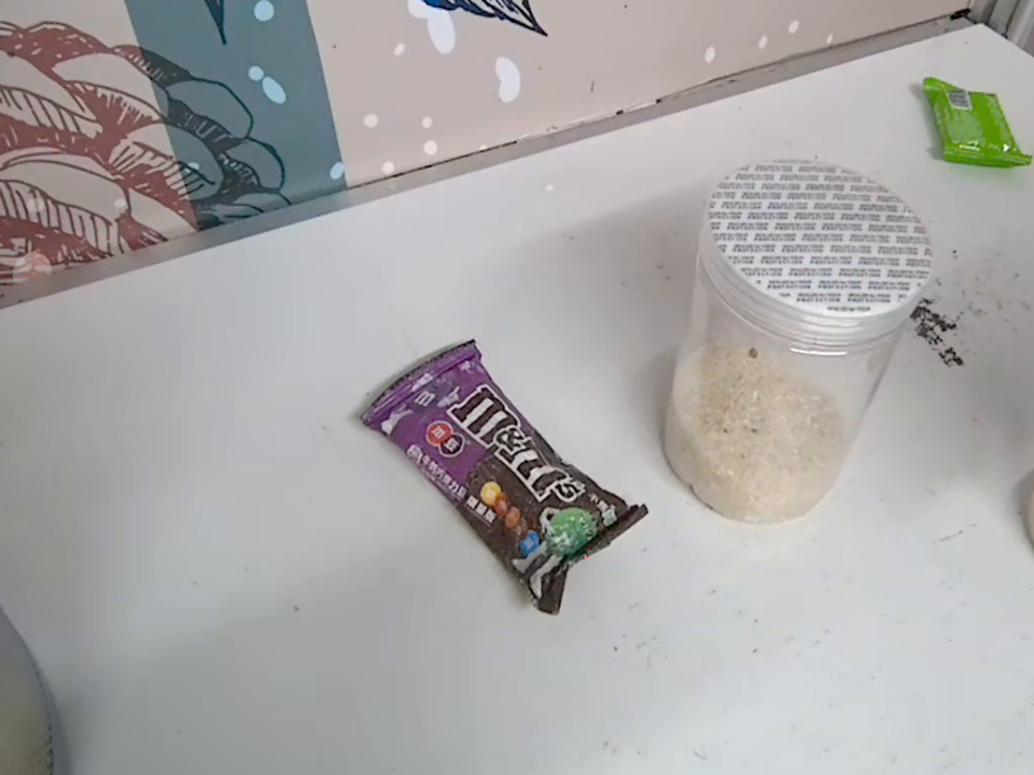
Is the wider jar at pixel [816, 250] small enough across to fit a 40 millimeters opening?
[A] Yes [B] No
B
Find the depth of the wider jar at pixel [816, 250].
[A] 1334 millimeters [B] 815 millimeters [C] 304 millimeters [D] 498 millimeters
C
Guess the length of the wider jar at pixel [816, 250].
[A] 141 millimeters [B] 22 millimeters [C] 40 millimeters [D] 76 millimeters
A
Give me the range from the camera to the purple packet.
[A] 960 millimeters [B] 343 millimeters [C] 205 millimeters [D] 574 millimeters
B
